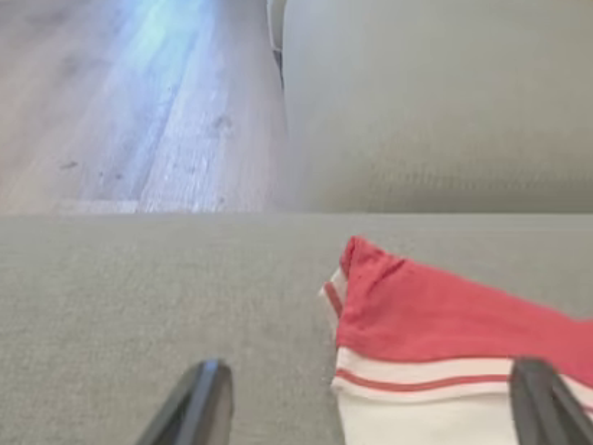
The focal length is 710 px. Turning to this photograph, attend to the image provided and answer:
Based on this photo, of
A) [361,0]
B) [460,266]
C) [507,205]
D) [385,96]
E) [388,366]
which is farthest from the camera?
[361,0]

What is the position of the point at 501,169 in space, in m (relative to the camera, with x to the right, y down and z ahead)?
(0.168, -0.043, 0.576)

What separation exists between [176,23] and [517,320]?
7.401 ft

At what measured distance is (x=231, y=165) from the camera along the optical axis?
1.41 m

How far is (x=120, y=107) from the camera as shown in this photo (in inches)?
65.44

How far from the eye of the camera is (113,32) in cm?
225.5

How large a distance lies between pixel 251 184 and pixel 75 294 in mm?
1013

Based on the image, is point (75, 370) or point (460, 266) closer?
point (75, 370)

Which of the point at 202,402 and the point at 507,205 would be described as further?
the point at 507,205

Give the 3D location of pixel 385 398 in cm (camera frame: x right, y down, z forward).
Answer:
(3.0, 6.0, 23.4)

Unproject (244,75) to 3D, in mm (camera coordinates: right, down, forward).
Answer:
(-131, -377, 1941)

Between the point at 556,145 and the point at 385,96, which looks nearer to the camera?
the point at 556,145

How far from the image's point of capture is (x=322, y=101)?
0.77 meters

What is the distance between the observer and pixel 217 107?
5.577 ft

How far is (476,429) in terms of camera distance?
21.7 centimetres

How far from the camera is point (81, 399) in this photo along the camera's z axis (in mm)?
253

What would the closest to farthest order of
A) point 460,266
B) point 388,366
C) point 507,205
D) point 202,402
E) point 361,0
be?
1. point 202,402
2. point 388,366
3. point 460,266
4. point 507,205
5. point 361,0

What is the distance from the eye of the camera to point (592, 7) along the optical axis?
43.72 inches

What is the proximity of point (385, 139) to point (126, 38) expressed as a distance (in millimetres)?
1749

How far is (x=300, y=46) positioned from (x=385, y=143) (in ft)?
1.63

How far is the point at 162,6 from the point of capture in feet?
8.45

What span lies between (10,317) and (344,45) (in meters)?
0.65

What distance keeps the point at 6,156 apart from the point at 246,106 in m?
0.55
